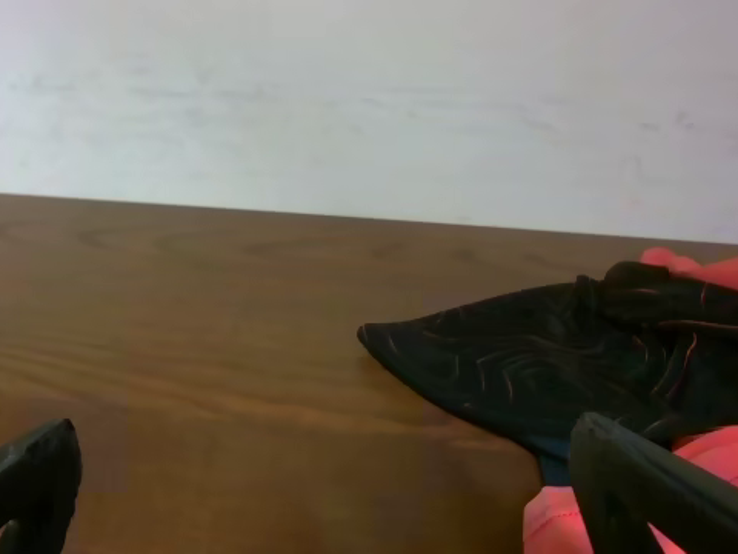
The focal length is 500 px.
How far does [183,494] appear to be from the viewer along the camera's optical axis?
0.271m

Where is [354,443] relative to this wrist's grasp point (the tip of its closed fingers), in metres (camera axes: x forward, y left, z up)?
(0.219, 0.000, -0.070)

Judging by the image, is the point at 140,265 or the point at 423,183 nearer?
the point at 140,265

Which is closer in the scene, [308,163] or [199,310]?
[199,310]

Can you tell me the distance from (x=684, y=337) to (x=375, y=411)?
211 millimetres

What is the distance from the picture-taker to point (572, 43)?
52.5 cm

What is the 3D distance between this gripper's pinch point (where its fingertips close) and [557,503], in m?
0.203

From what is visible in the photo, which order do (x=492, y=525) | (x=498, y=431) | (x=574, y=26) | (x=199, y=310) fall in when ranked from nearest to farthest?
(x=492, y=525) < (x=498, y=431) < (x=199, y=310) < (x=574, y=26)

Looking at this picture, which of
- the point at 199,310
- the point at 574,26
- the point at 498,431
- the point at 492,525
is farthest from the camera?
the point at 574,26

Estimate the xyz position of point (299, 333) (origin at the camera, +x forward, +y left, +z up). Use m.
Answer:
(0.408, 0.058, -0.046)

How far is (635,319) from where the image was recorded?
0.365 m

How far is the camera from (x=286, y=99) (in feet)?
1.824

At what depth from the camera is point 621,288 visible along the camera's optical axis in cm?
39.1

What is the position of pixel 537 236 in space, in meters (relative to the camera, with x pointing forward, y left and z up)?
(0.604, -0.194, 0.048)

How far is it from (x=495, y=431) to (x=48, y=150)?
2.010ft

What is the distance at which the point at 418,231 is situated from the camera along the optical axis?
596 mm

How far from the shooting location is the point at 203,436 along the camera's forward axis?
307mm

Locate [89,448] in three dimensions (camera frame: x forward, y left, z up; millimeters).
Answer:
(291, 172, -106)

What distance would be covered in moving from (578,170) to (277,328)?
1.286ft

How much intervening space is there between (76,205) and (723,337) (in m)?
0.670

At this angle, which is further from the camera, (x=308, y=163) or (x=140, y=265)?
(x=308, y=163)

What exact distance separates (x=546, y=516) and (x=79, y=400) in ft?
0.967

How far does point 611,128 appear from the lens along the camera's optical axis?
563 millimetres

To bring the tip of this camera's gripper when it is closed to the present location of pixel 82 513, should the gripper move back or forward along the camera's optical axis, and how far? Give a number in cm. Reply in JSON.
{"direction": "forward", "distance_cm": 16.0}

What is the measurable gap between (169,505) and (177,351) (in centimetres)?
13.6

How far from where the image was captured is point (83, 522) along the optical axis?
250 mm

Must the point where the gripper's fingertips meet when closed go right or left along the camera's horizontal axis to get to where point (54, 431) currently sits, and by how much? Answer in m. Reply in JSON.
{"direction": "left", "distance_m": 0.047}
